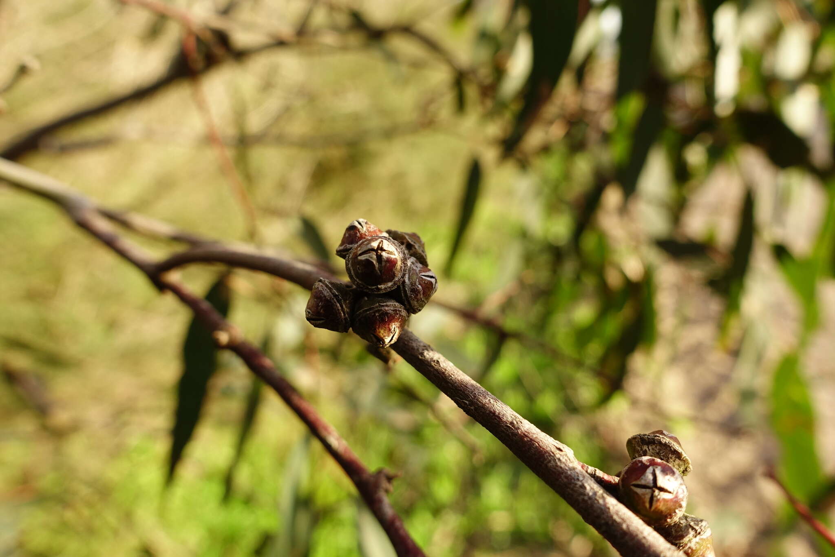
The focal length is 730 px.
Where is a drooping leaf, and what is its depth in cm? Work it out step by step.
Pixel: (196, 374)
Opposite edges: (168, 482), (224, 274)
Size in pixels = sqrt((224 - 168)^2 + (482 - 274)^2) = 215 px
Physical size ≈ 3.9 cm
Distance from the camera = focal length * physical size / size in pixels = 730 * 3.9 / 215 = 13.2 cm
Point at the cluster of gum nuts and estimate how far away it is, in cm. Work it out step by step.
Pixel: (373, 284)
Opposite edges: (330, 329), (420, 239)
Size in pixels = sqrt((420 - 330)^2 + (329 - 239)^2) = 127 px
Physical size ≈ 1.2 cm
Distance from the camera = focal length * physical size / size in pixels = 730 * 1.2 / 127 = 6.9 cm
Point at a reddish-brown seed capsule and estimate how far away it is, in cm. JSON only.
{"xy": [654, 490], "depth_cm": 6.3}
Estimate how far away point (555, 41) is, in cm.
13.5
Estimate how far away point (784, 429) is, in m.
0.185
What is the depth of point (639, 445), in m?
0.071
